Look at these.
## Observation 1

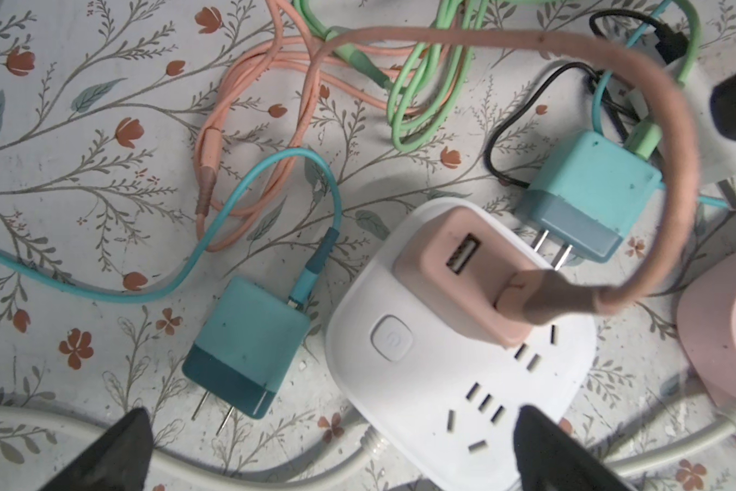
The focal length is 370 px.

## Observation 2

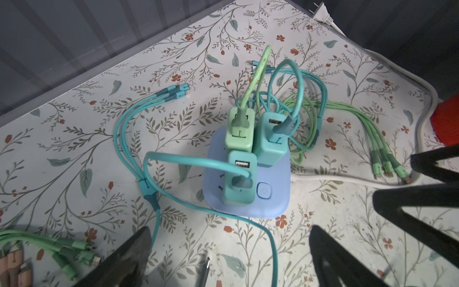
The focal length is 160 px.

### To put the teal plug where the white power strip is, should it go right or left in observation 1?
right

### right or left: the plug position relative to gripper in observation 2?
right

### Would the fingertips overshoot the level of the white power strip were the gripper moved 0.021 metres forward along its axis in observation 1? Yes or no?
no

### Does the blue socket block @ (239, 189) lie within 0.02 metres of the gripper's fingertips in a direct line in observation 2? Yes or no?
no

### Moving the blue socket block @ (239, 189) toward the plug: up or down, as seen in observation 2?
up

